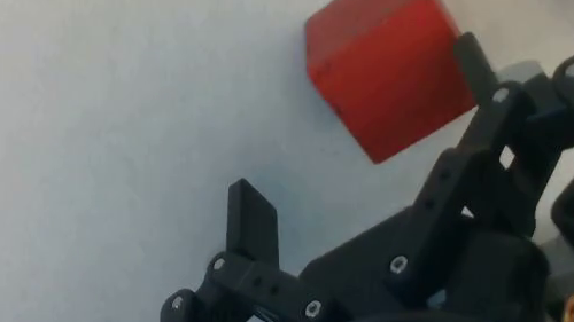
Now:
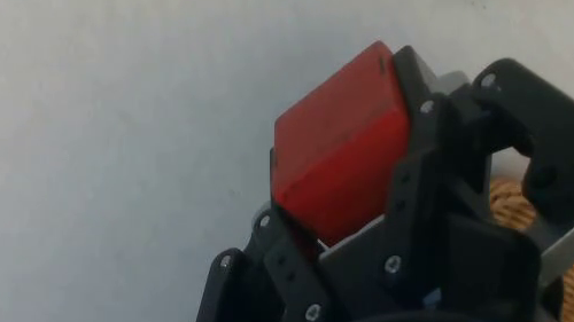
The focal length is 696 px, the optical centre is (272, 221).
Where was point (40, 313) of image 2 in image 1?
out of view
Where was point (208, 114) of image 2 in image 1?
[233, 163]
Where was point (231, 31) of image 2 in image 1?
[271, 65]
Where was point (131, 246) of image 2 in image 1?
[124, 312]
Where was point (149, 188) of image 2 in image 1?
[152, 247]
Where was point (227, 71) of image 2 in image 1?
[262, 113]
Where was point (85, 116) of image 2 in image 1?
[75, 160]
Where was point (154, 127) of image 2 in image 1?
[163, 177]
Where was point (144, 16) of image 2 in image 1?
[159, 42]
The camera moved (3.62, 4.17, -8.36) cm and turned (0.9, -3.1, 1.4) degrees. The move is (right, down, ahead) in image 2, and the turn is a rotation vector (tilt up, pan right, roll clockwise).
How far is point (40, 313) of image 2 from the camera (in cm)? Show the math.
In image 1: out of view, so can't triangulate
Depth ≈ 51.9 cm
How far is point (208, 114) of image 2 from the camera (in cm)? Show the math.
In image 1: (233, 163)
Lens distortion: small
With the camera's turn undone = (233, 163) rotated by (-0.9, 3.1, -1.4) degrees = (269, 175)
Disparity in x = 269 - 208 = 61 px
Pixels from centre = 269 - 272 = -3 px
Depth = (focal length · move right - pixels from centre · move ahead) / disparity = (696 · 3.62 - (-3) · (-8.36)) / 61 = (2519.52 - 25.08) / 61 = 2494.44 / 61 = 40.9 cm
